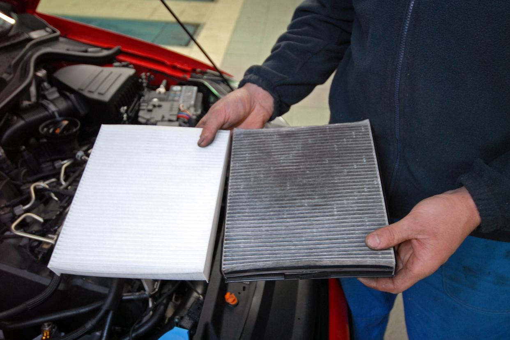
distance the clean white air filter at column 145, row 206 to the dirty gray air filter at column 303, row 204 - 240 millimeters.
Euclidean distance the surface at column 112, row 194 to the surface at column 424, row 253 - 481 millimeters.
Euclidean the surface at column 310, row 266–the surface at column 45, row 162 - 701 millimeters.
the surface at column 45, row 162/the clean white air filter at column 145, row 206 farther from lens - The surface at column 45, row 162.
which nearer the surface at column 310, row 266 vs the surface at column 112, row 194 - The surface at column 310, row 266.
